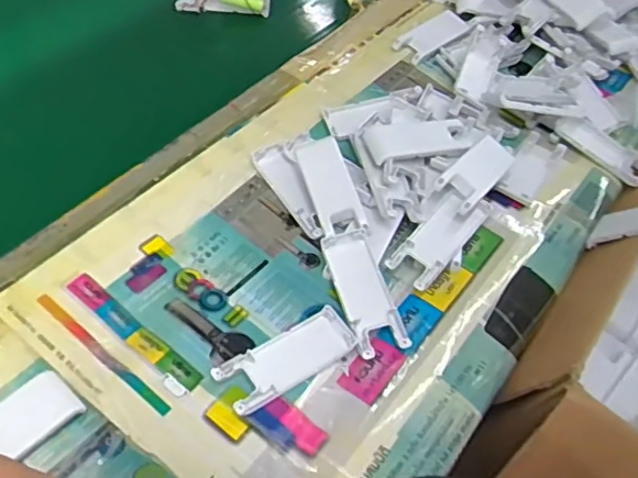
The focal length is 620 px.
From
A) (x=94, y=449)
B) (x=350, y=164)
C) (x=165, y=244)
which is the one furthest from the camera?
(x=350, y=164)

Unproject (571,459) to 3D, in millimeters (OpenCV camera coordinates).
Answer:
(205, 179, 501)

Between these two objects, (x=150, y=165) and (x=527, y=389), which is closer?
(x=527, y=389)

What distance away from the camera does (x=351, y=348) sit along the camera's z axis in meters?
0.465

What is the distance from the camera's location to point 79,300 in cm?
46.0

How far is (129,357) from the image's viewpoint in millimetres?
442

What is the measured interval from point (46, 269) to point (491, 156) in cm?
38.6

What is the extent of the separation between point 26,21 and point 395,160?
436mm

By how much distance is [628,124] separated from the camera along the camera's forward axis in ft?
2.118

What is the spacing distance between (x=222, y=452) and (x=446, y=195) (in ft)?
0.926

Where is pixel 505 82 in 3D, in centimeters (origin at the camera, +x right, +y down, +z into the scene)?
(19.8, -16.6, 66.0)

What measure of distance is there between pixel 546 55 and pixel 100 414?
1.918 feet

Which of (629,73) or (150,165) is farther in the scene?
(629,73)

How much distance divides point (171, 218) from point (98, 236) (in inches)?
2.35

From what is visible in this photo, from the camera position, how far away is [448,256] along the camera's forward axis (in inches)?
20.40

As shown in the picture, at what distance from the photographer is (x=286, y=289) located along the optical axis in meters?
0.500

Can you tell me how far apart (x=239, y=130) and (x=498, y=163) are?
0.243 m

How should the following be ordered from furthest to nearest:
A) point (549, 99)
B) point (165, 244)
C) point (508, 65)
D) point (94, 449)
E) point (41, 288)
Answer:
point (508, 65)
point (549, 99)
point (165, 244)
point (41, 288)
point (94, 449)

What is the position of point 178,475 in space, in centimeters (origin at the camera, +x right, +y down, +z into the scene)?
(-9.0, 15.1, 39.7)

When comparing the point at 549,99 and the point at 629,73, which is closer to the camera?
the point at 549,99

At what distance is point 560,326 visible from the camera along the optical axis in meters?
0.488

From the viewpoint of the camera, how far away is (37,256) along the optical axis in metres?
0.478

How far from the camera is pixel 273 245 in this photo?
526mm
